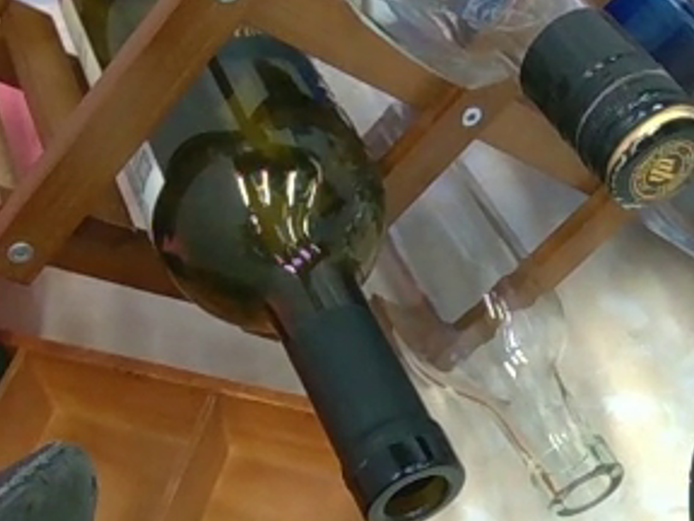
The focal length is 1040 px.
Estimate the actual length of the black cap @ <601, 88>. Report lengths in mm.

53 mm.

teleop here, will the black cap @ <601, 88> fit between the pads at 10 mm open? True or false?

False.

